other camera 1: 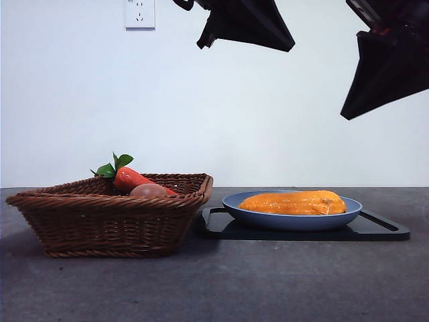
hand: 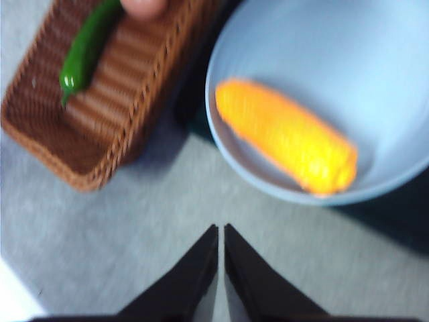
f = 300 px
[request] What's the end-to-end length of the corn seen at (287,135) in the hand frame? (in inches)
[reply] 5.4 inches.
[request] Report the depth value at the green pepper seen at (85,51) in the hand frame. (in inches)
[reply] 13.6 inches.
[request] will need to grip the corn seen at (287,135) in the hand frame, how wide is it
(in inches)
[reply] 1.9 inches.
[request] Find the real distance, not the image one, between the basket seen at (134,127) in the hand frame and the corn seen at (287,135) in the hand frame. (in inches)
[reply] 5.2 inches.
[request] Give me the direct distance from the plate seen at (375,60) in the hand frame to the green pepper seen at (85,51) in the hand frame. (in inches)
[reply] 11.8 inches.
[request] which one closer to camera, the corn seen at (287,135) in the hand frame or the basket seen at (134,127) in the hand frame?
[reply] The corn.
